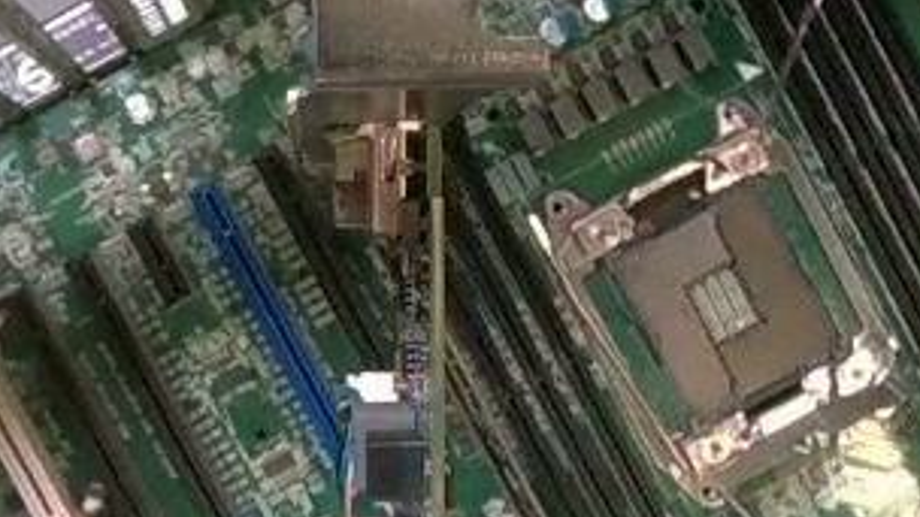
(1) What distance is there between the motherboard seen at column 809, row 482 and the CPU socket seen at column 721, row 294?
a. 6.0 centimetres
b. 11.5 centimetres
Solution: a
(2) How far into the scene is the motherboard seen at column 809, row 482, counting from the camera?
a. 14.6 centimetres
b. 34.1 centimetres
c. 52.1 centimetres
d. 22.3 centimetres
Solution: b
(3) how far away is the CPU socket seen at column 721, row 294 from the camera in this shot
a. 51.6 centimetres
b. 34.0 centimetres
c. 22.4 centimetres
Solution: b
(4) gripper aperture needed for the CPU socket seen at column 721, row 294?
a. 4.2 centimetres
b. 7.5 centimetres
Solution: b
